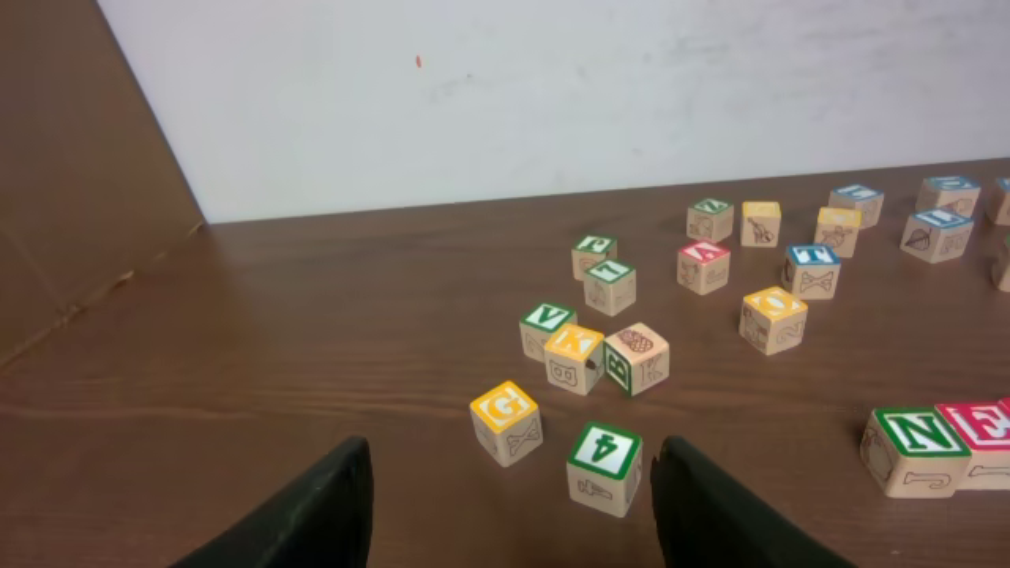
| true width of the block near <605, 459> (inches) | 1.5 |
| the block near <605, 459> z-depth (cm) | 25.3 |
